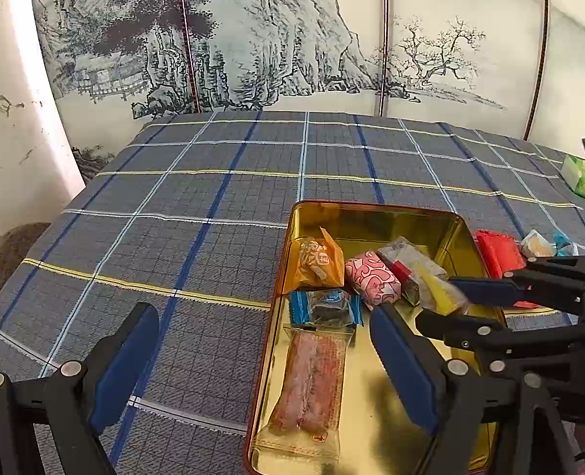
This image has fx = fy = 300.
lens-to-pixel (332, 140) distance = 0.510m.
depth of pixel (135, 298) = 0.255m.
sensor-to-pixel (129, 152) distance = 0.499m.
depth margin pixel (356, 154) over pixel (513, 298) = 0.320m.
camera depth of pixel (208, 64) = 0.647m.
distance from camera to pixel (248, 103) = 0.729m.
